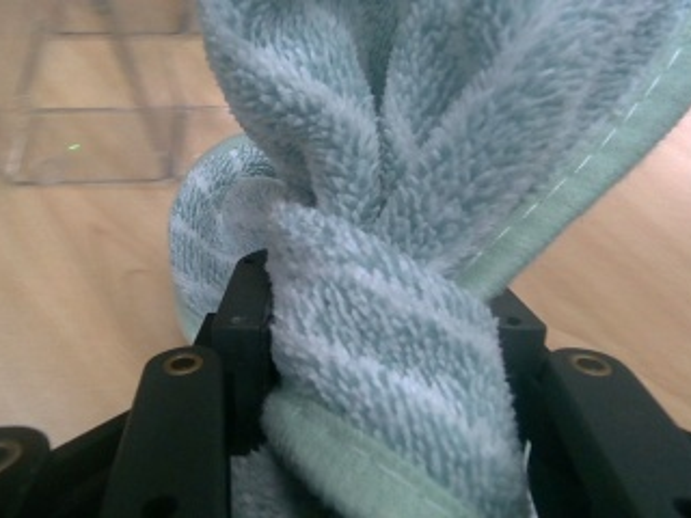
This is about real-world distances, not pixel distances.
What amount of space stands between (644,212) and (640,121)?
215 mm

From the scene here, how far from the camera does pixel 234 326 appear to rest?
0.243 feet

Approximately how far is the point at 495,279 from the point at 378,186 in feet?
0.08

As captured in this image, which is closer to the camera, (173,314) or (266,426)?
(266,426)

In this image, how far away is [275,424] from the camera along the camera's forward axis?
0.07 metres

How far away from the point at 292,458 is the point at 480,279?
4.1cm

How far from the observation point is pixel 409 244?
73 millimetres

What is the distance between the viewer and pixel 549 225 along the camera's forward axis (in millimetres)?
74

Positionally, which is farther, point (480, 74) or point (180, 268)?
point (180, 268)

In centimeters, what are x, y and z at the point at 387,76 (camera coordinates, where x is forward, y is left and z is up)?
(7.5, -0.7, 2.9)

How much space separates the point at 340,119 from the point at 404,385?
1.59 inches

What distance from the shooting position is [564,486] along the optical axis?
67 millimetres

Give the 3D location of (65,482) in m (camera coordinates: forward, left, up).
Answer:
(0.057, 0.036, -0.028)

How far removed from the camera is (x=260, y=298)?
8.3cm

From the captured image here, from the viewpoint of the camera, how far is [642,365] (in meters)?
0.22

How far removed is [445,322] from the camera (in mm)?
69
